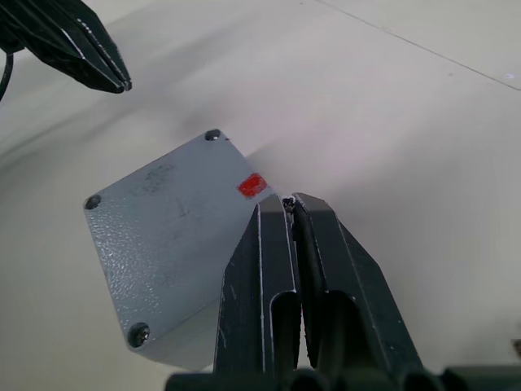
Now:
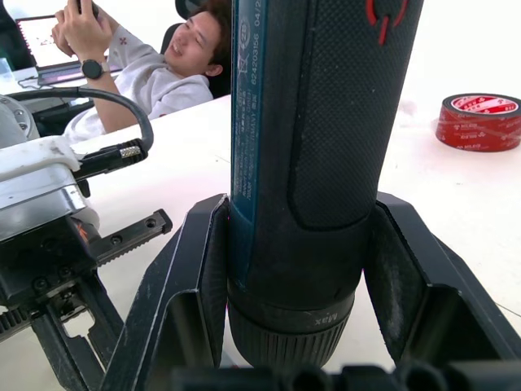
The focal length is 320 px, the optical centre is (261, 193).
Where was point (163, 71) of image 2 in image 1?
out of view
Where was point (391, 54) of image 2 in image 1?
moved
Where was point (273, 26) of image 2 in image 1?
moved
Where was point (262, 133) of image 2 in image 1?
moved
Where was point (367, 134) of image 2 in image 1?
moved
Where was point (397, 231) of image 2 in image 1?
on the gripper
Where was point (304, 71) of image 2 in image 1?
moved
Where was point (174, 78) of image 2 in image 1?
out of view
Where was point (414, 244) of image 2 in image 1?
on the gripper
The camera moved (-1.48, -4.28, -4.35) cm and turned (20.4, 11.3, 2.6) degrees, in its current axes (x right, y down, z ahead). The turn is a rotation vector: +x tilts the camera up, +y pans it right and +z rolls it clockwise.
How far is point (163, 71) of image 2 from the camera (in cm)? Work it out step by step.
Same point in image 1: out of view, so can't triangulate
Depth ≈ 90.9 cm
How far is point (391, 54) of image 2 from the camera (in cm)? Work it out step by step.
Same point in image 1: it moved, so can't triangulate
Depth ≈ 5.9 cm
